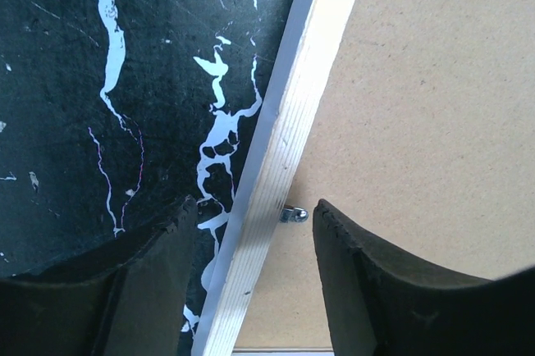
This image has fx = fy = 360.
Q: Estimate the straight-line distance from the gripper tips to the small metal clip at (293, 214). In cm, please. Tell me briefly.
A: The distance from the fingertips to the small metal clip at (293, 214) is 3.1 centimetres.
